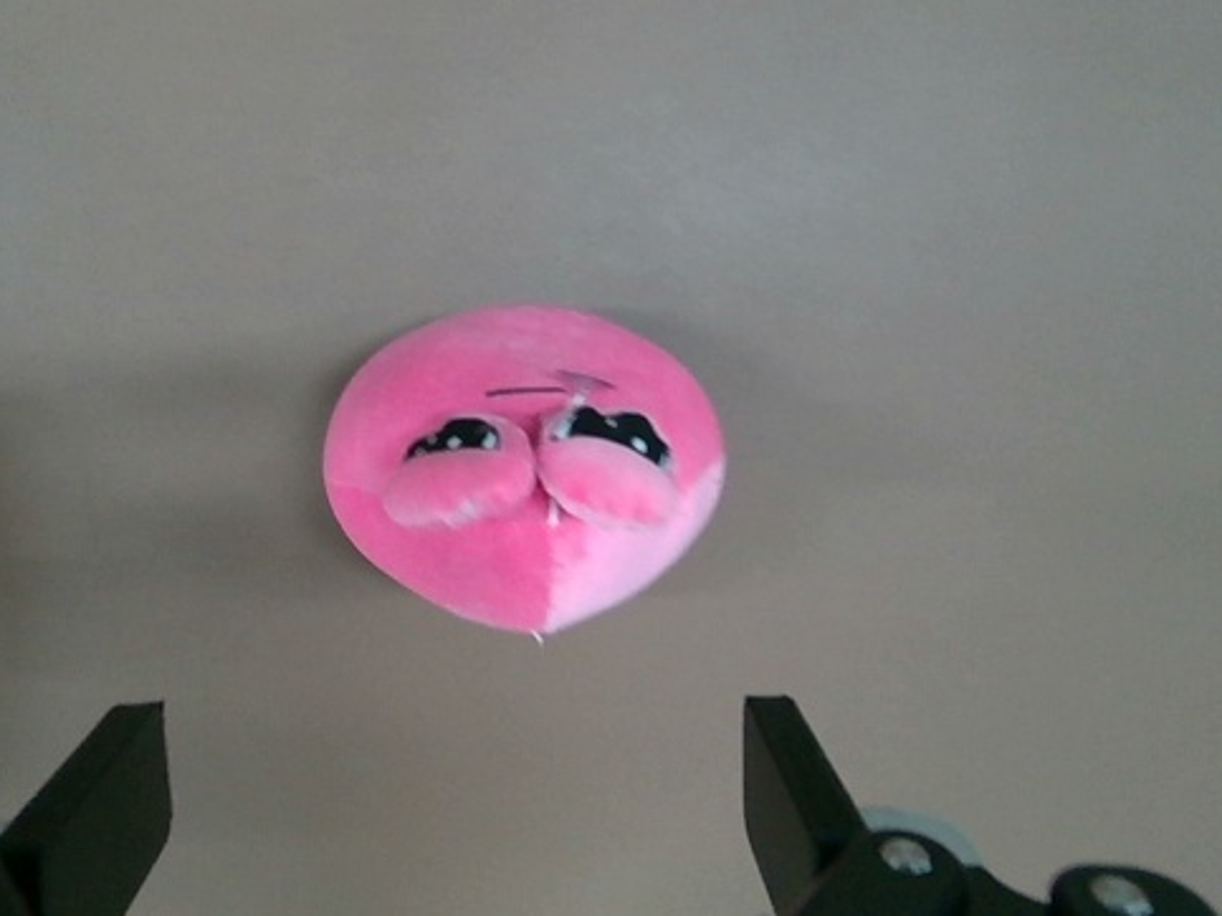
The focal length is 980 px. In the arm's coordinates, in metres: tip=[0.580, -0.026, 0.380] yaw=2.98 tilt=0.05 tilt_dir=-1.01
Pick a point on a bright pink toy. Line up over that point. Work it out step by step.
Bright pink toy: pixel (524, 459)
Going straight down, the gripper lands at: (503, 483)
Gap right in the image ≈ 0.008 m
Gap up in the image ≈ 0.006 m
Image right, in the arm's axes = (cos(yaw), sin(yaw)) = (cos(2.98), sin(2.98)) = (-0.987, 0.161)
Image up, in the arm's axes = (-sin(yaw), cos(yaw)) = (-0.161, -0.987)
Move = gap right * image right + gap up * image up = 0.008 * (-0.987, 0.161) + 0.006 * (-0.161, -0.987) = (-0.009, -0.005) m
New position = tip + move = (0.580, -0.026) + (-0.009, -0.005) = (0.571, -0.031) m
Length of the move = sqrt((-0.009)^2 + (-0.005)^2) = 0.010 m
Lined up before the move (within 0.02 m)? 0.010 < 0.02, so yes
